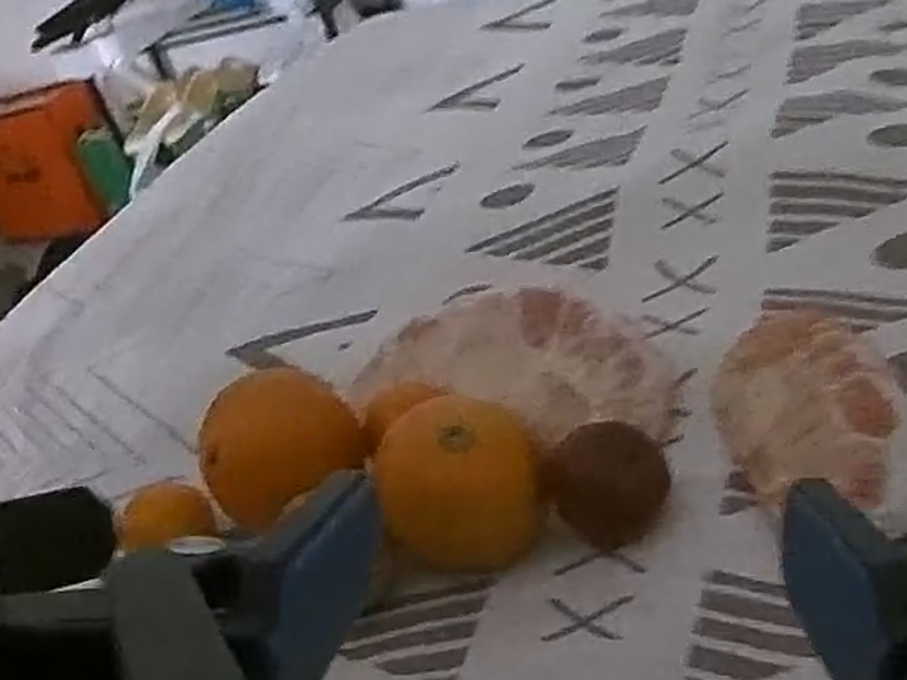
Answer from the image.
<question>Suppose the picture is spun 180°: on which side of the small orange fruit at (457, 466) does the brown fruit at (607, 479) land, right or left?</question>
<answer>left</answer>
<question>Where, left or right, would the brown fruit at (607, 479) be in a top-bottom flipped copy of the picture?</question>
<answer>right</answer>
